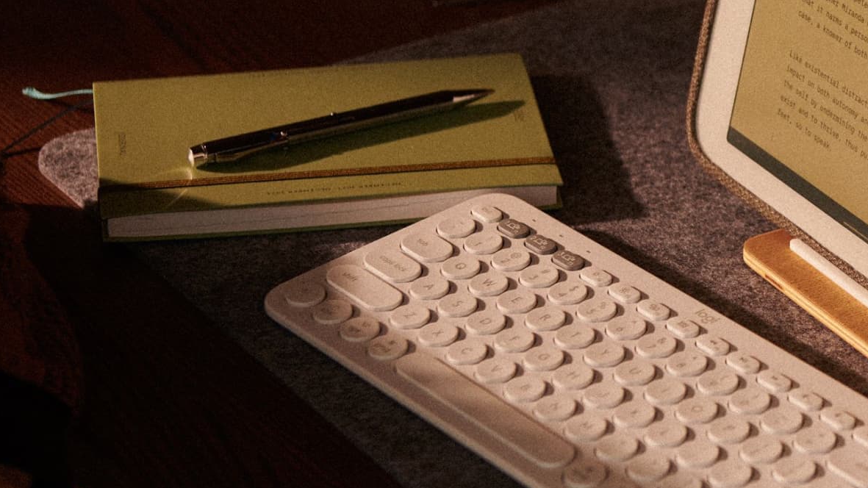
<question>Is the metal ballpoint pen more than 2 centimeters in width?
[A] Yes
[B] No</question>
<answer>B</answer>
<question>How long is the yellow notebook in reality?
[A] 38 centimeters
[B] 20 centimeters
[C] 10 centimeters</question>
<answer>B</answer>
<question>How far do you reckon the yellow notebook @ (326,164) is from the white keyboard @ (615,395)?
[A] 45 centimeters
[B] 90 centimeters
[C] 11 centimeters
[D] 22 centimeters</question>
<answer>D</answer>
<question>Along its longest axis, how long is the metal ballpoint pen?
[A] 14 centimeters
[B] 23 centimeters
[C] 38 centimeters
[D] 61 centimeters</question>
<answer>A</answer>
